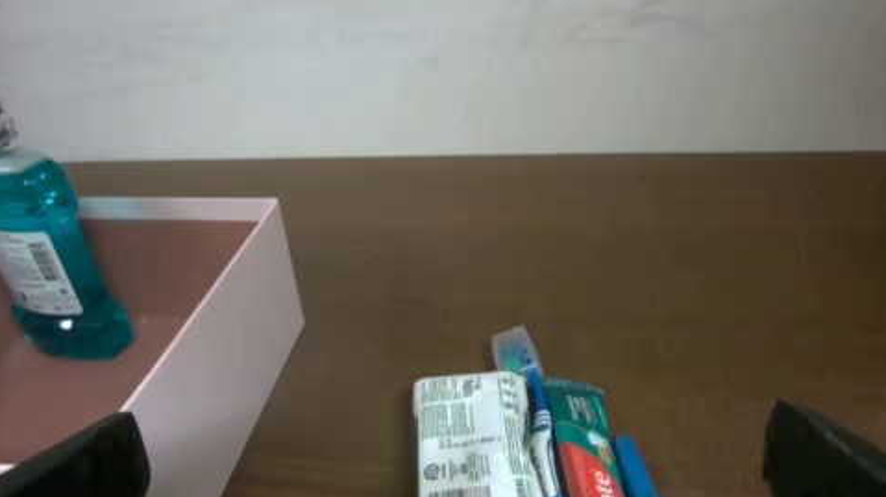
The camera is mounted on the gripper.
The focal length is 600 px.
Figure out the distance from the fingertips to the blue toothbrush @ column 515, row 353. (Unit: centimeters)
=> ~25.6 centimeters
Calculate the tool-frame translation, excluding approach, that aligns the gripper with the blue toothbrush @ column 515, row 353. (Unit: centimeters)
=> Right 4.6 centimeters, then down 13.8 centimeters
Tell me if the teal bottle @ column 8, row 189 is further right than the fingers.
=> No
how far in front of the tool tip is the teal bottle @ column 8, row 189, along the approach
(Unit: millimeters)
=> ~219 millimeters
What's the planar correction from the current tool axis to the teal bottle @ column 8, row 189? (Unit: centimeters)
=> Left 22.5 centimeters, then down 4.1 centimeters
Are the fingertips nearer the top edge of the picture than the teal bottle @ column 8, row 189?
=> No
